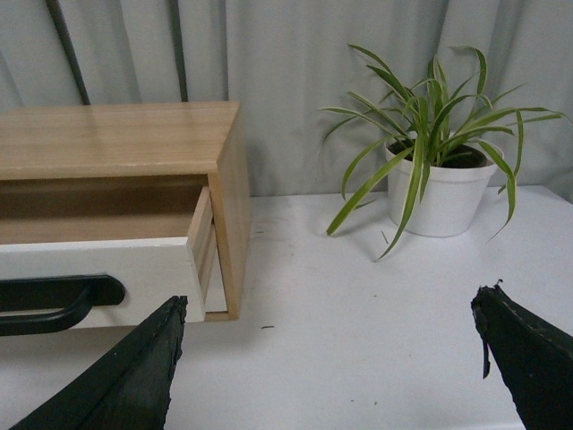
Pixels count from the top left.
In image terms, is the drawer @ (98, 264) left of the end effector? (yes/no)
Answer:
Yes
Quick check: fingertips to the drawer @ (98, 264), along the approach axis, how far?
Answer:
Approx. 12.5 cm
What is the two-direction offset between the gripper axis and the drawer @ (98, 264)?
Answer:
14.2 cm left and 8.4 cm down
